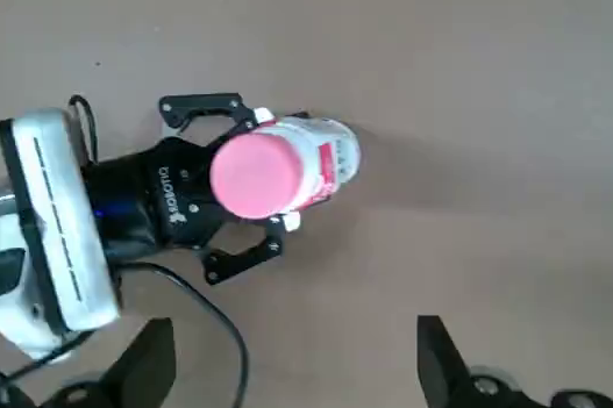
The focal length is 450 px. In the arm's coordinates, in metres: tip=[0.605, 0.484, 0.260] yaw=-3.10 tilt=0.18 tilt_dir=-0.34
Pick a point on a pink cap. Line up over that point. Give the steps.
Pink cap: at (256, 169)
Going straight down, the gripper lands at: (363, 213)
Gap right in the image ≈ -0.030 m
Gap up in the image ≈ 0.050 m
Image right, in the arm's axes = (cos(yaw), sin(yaw)) = (cos(-3.10), sin(-3.10)) = (-0.999, -0.042)
Image up, in the arm's axes = (-sin(yaw), cos(yaw)) = (0.042, -0.999)
Move = gap right × image right + gap up × image up = -0.030 × (-0.999, -0.042) + 0.050 × (0.042, -0.999) = (0.032, -0.049) m
New position = tip + move = (0.605, 0.484) + (0.032, -0.049) = (0.637, 0.435) m
Length of the move = √(0.032² + (-0.049)²) = 0.059 m
Lined up before the move (within 0.02 m)? 0.059 ≥ 0.02, so no
